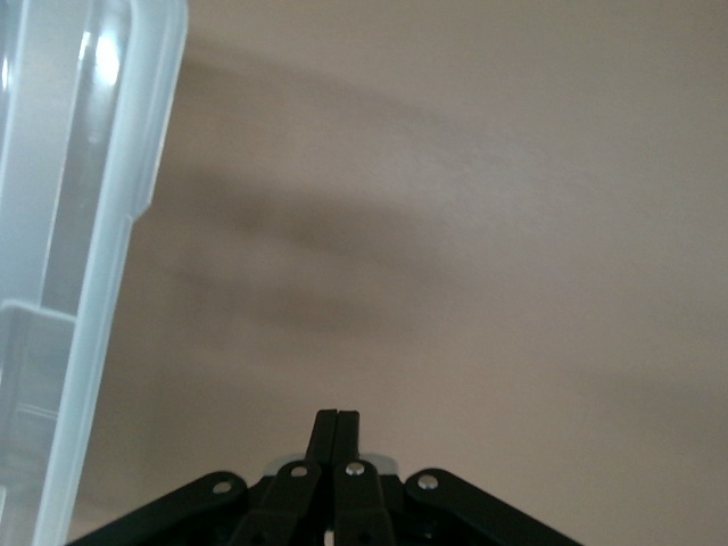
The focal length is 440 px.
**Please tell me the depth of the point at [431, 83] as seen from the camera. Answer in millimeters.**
321

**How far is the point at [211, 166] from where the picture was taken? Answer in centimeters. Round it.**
34

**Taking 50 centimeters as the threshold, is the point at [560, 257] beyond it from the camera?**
No

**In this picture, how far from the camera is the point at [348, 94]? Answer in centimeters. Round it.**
33

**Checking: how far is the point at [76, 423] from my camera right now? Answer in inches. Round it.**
8

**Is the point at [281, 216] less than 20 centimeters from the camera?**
No

